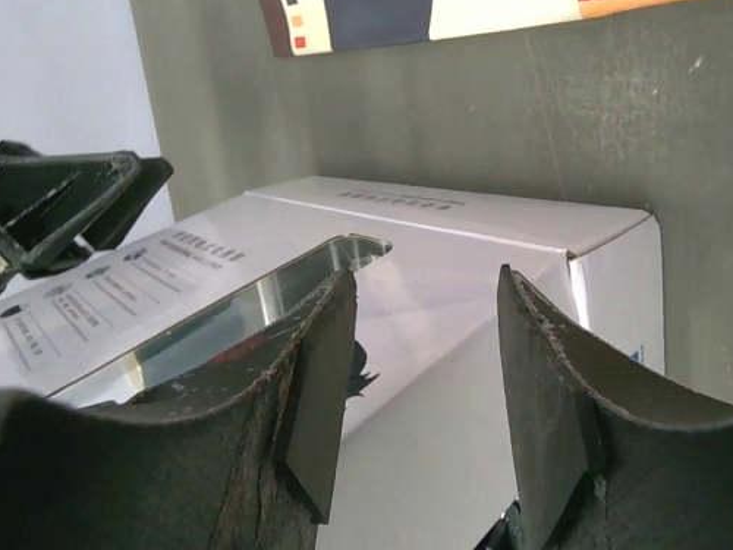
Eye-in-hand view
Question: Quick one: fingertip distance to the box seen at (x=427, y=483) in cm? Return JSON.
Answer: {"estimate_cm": 6.0}

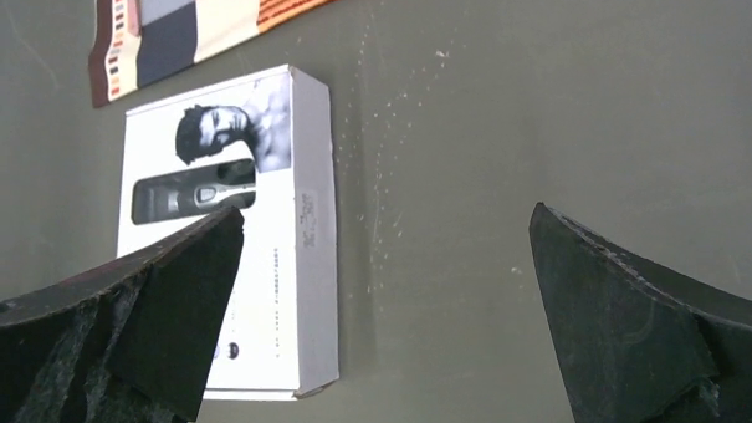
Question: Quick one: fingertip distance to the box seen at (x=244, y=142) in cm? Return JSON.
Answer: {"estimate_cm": 31.1}

